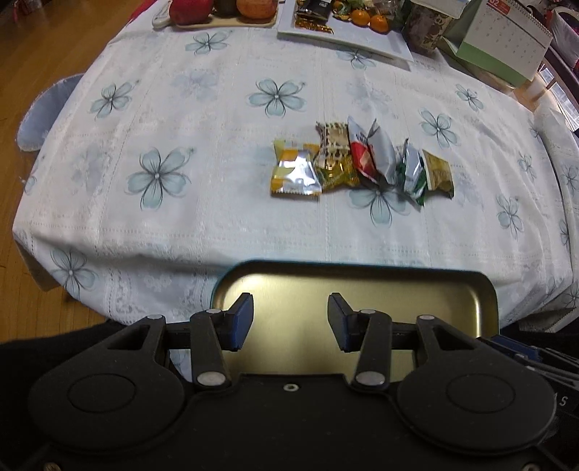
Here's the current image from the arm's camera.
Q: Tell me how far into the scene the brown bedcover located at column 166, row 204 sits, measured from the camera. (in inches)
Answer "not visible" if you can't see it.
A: not visible
Q: What is the distance between the camera and point column 406, row 177 (inches)?
A: Point column 406, row 177 sits about 11.1 inches away.
Q: Please estimate how far point column 135, row 80 lies from point column 194, row 301. (in inches)
A: Straight line: 13.5 inches.
Q: At which pixel can you see the flowered tablecloth, and how far away, in inches? Answer "not visible" if you can't see it.
A: column 203, row 120, 11.9 inches
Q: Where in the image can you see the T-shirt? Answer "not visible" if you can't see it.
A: not visible
